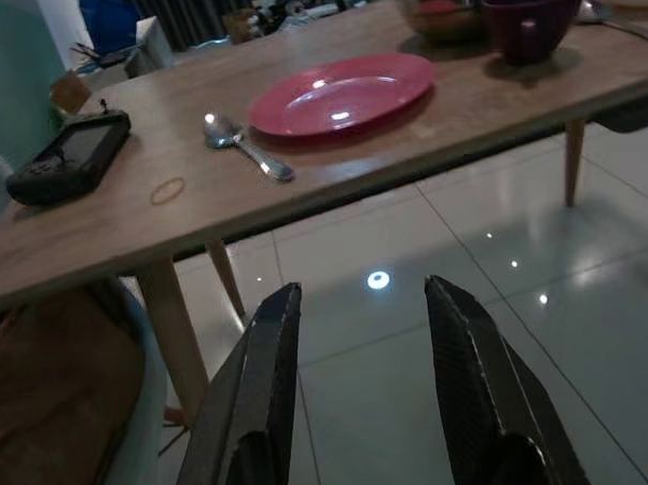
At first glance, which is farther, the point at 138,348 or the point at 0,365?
the point at 138,348

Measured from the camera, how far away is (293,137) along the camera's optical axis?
414mm

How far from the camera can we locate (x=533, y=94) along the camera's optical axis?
37.2cm

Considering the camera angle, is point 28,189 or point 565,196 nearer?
point 28,189

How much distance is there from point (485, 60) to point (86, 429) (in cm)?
56.2

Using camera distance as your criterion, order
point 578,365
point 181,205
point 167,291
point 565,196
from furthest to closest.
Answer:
point 565,196 > point 578,365 > point 167,291 > point 181,205

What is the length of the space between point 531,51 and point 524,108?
0.101 meters

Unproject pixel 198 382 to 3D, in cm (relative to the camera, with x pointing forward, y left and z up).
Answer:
(52.5, 14.7, -16.5)

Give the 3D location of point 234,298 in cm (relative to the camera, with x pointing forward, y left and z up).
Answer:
(118.3, 23.7, -14.8)

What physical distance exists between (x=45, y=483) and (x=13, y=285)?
0.643 ft

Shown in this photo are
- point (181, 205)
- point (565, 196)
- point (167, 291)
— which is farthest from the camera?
point (565, 196)

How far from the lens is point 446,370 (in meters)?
0.088

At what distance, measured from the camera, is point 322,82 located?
52.1cm

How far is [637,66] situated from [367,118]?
224 mm

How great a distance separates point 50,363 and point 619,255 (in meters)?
1.196

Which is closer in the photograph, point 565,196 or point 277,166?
point 277,166

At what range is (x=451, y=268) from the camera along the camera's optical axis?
1193 millimetres

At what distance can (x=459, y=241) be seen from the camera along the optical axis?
1.265 m

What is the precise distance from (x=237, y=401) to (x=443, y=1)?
0.545 metres

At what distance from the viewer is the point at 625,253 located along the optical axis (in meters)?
1.090

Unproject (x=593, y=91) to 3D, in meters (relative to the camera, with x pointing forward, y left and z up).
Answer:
(0.346, -0.212, 0.119)

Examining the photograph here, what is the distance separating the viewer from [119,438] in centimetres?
50.5

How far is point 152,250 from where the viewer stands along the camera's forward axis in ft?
1.108
